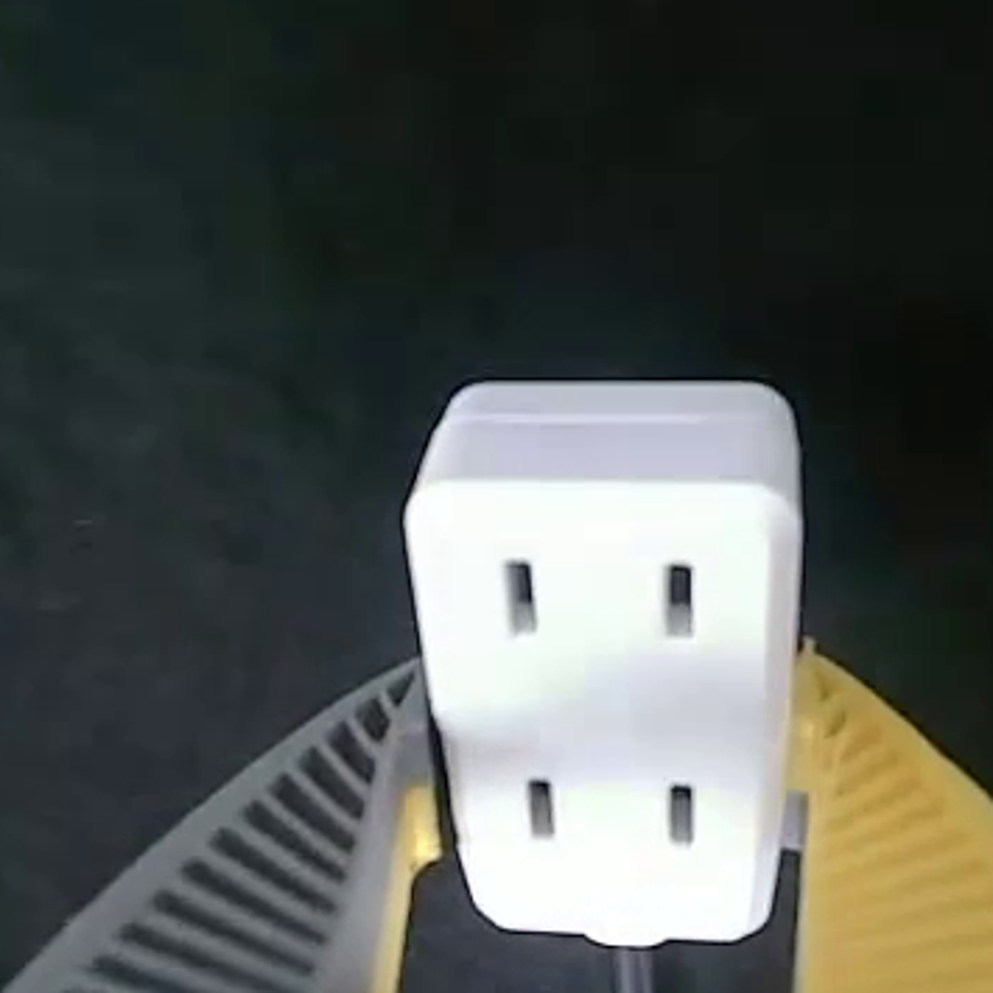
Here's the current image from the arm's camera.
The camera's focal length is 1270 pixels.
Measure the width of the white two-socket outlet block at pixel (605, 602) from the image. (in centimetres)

approx. 3.2 centimetres

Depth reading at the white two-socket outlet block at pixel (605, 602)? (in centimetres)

approx. 10.7 centimetres

